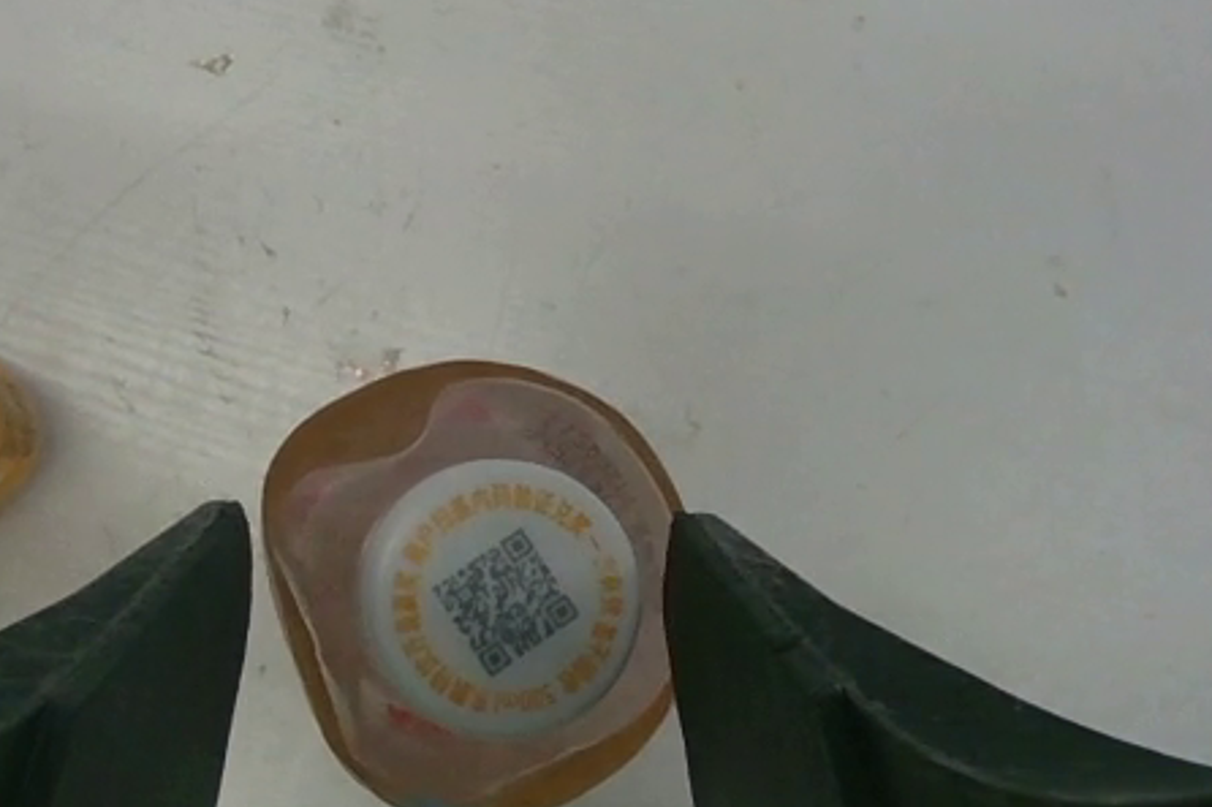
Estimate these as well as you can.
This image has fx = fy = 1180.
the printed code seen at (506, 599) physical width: 1.1 cm.
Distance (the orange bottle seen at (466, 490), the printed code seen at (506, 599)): 1.2 cm.
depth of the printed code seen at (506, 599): 12.3 cm.
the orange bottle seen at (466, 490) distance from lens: 12.7 cm.
